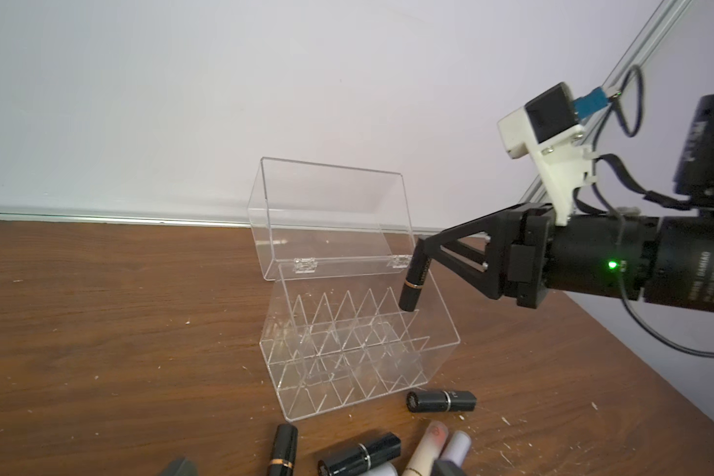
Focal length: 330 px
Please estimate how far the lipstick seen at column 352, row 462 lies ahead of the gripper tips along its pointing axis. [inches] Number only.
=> 4.5
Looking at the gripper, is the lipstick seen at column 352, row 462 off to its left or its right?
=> right
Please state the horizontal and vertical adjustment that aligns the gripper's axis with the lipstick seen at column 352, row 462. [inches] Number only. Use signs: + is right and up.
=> (1.4, -6.2)
